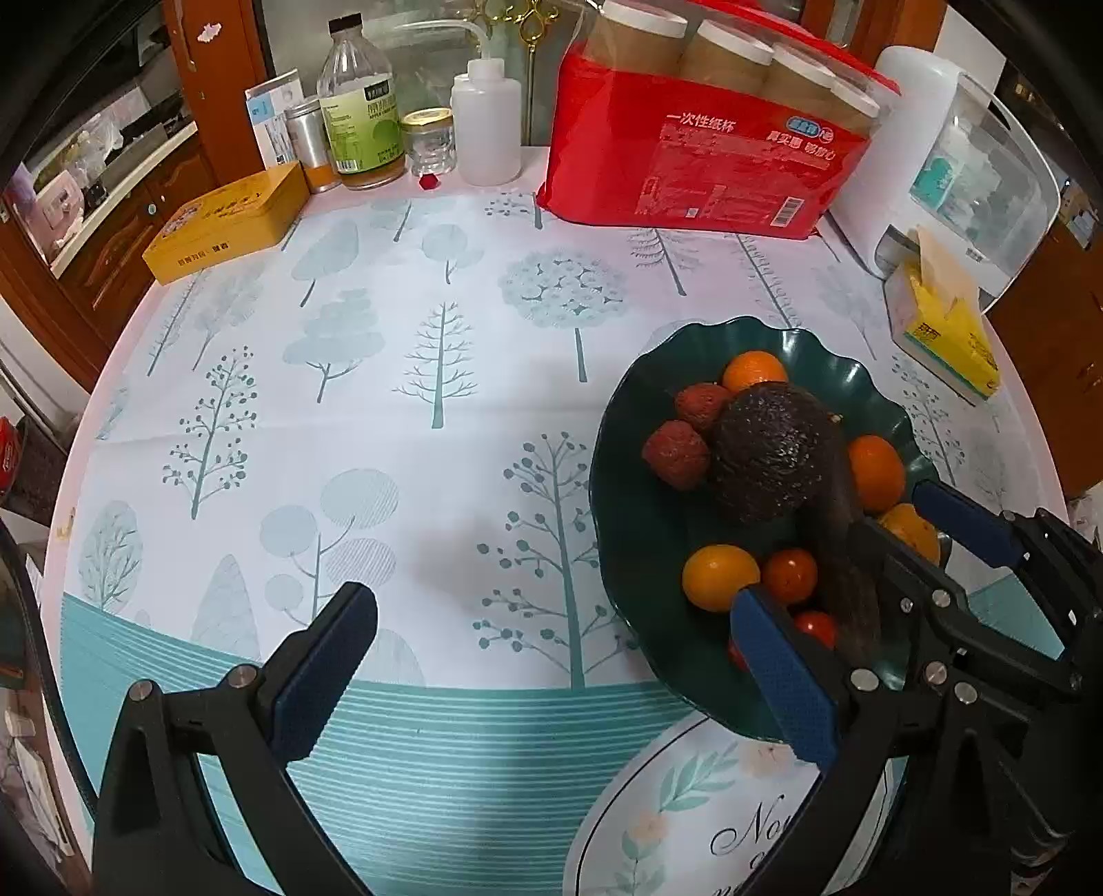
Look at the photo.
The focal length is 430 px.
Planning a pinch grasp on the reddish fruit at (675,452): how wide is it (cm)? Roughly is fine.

Probably around 3 cm.

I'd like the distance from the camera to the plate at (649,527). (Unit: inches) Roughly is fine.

It's about 7 in away.

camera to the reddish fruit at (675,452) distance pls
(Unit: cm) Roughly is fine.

The camera is 18 cm from the reddish fruit at (675,452).

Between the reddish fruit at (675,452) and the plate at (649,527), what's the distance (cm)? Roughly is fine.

Just about 4 cm.

